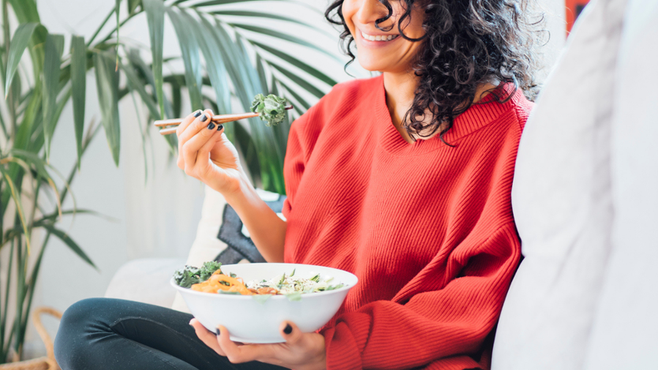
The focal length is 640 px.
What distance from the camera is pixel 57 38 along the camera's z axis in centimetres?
134

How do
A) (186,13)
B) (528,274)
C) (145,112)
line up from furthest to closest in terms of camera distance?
(145,112)
(186,13)
(528,274)

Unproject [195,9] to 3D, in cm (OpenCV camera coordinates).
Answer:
(-32, -42, 153)

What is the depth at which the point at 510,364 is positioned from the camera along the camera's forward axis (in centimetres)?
69

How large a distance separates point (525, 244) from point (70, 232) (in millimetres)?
1579

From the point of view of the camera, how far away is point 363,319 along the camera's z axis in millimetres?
786

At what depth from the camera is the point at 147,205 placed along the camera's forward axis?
201 centimetres

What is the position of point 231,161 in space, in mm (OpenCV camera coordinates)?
(-163, -39, 1064)

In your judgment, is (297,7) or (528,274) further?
(297,7)

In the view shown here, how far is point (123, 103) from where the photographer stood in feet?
6.35

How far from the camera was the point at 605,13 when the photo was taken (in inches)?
24.9

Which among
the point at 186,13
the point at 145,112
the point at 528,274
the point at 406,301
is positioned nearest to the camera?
the point at 528,274

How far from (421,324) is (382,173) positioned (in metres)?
0.27

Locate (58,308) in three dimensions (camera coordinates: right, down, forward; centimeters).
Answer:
(-83, 38, 194)

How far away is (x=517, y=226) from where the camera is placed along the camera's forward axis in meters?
0.75

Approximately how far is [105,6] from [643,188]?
1.74m

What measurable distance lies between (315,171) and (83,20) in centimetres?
116

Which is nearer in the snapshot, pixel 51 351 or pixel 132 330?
pixel 132 330

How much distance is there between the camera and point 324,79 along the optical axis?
1.55 metres

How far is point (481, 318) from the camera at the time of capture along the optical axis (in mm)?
784

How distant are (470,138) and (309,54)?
3.52 ft

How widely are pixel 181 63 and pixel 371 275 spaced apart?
4.00 feet

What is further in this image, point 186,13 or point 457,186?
point 186,13
